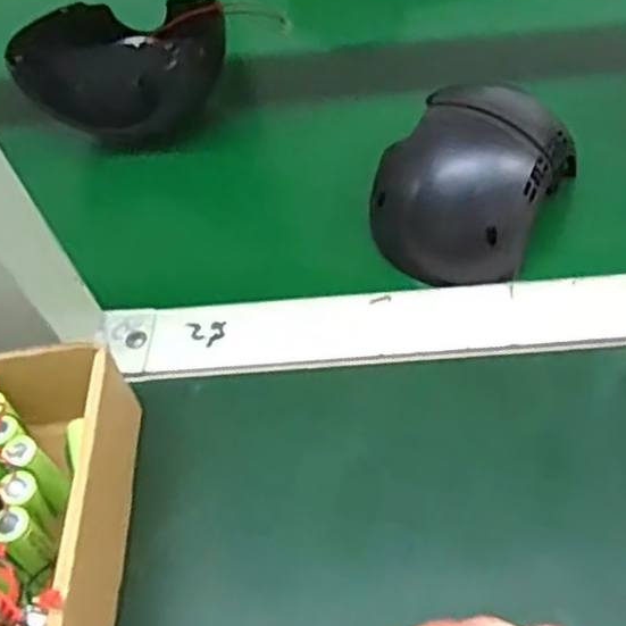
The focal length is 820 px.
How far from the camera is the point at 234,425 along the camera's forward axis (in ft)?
1.335

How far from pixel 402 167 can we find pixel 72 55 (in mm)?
225

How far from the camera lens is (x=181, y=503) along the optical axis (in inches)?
15.14

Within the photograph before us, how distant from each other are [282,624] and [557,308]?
198 mm

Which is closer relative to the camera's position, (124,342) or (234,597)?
(234,597)

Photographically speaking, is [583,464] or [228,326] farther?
[228,326]

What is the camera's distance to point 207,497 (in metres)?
0.384

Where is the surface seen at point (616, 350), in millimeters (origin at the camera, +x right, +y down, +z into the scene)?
(149, 18, 389)

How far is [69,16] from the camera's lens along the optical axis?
54.1cm

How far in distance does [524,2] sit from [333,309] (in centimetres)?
43.8

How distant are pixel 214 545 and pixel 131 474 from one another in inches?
2.08

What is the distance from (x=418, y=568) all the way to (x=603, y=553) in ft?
0.254

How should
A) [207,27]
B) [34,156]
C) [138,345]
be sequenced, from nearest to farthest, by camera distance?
[138,345] → [207,27] → [34,156]

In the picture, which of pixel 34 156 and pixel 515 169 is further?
pixel 34 156

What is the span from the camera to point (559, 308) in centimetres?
40.9

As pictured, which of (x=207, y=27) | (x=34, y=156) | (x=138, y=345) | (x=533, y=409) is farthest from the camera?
(x=34, y=156)

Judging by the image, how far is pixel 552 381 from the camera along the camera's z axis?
1.274 feet

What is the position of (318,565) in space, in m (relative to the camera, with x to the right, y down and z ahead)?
(0.004, 0.106, 0.355)

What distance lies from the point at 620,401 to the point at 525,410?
4.5 centimetres

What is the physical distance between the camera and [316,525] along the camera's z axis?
366mm

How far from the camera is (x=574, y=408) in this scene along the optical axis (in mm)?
379

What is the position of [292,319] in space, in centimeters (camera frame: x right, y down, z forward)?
(-0.9, 0.3, 43.9)

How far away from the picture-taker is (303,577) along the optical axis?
0.353 meters
